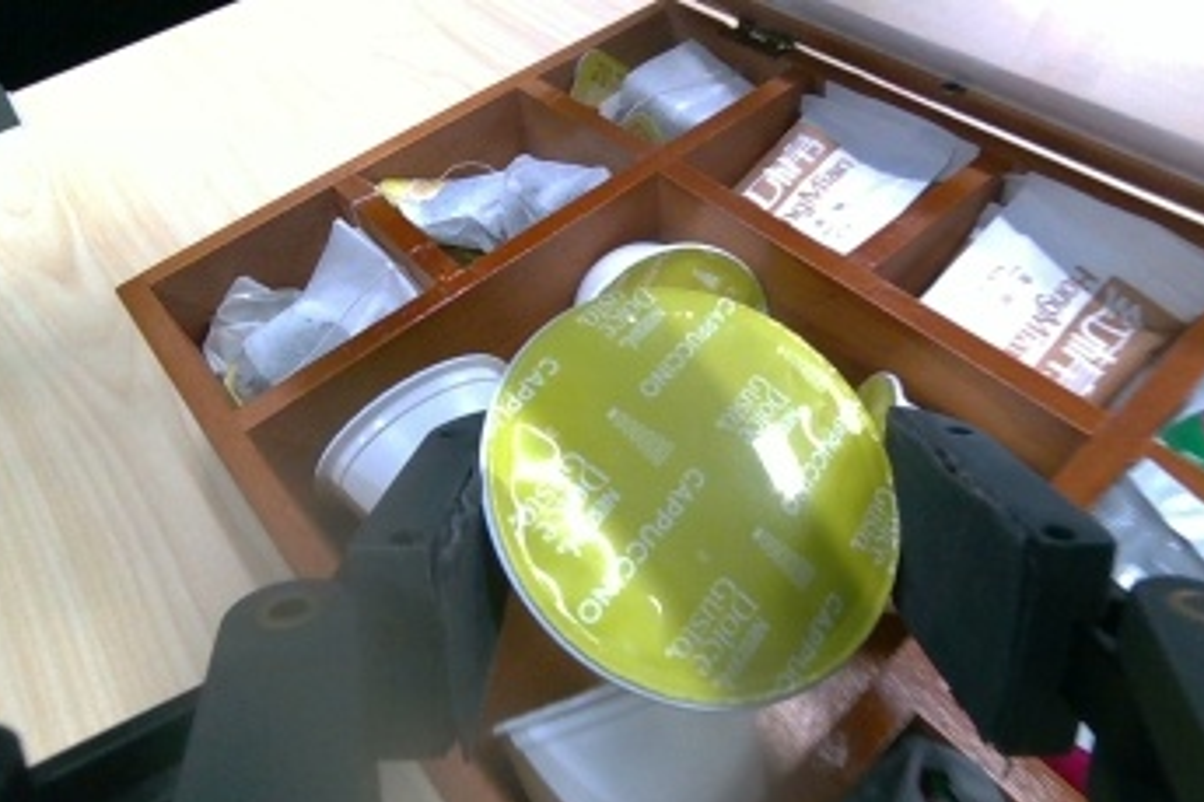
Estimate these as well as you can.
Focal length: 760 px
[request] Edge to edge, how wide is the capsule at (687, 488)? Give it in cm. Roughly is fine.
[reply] 5
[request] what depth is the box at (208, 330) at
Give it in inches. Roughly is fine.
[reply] 8
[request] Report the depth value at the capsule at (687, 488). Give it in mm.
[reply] 83
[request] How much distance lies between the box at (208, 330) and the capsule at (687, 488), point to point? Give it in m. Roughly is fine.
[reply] 0.18
